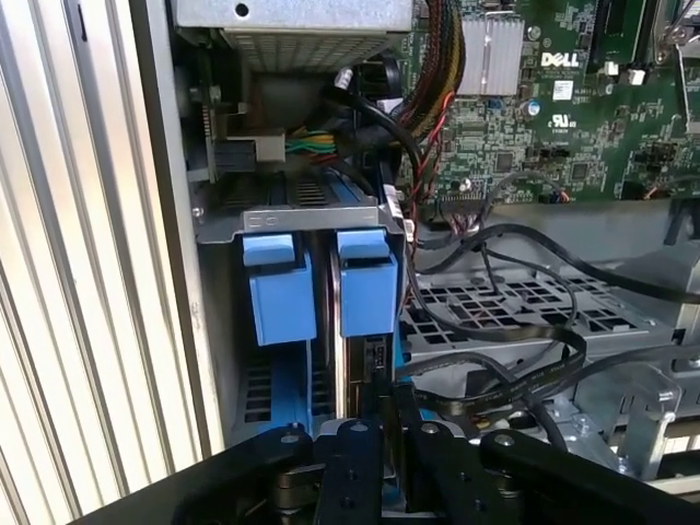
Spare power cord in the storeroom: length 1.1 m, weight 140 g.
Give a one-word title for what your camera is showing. Hardware
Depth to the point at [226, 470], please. 3.5 inches
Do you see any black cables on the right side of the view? Yes, several.
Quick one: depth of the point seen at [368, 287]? 6.0 inches
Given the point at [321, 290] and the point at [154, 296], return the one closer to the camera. the point at [321, 290]
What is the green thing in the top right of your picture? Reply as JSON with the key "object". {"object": "circuit board"}
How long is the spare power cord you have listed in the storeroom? 1.1 m
